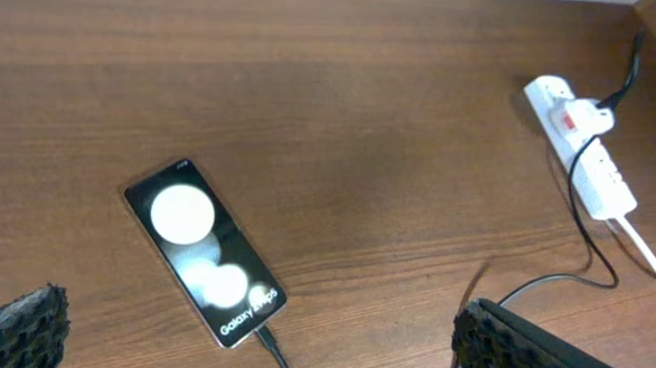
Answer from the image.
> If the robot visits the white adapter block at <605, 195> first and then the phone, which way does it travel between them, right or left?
left
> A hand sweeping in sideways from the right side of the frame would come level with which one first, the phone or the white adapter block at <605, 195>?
the white adapter block
